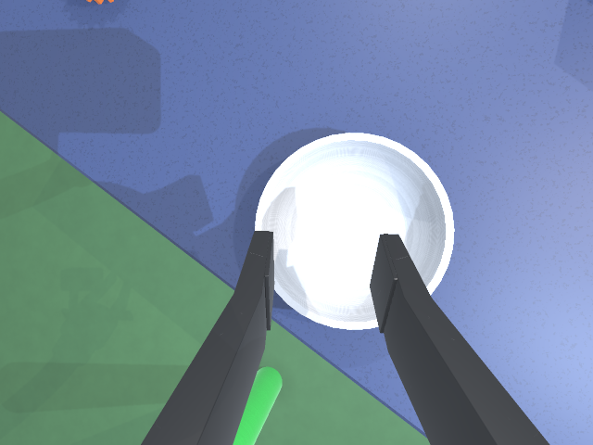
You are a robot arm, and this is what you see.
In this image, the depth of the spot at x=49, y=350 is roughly 1.199 m.
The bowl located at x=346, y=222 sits 0.158 m from the camera.
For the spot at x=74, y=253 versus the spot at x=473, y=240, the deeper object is the spot at x=74, y=253.
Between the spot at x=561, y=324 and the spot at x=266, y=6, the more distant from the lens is the spot at x=266, y=6.
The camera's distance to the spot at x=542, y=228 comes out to 0.148 m.
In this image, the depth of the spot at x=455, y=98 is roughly 0.156 m.
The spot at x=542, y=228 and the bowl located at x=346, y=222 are 0.084 m apart.
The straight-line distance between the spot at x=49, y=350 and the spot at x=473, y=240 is 1.474 m.
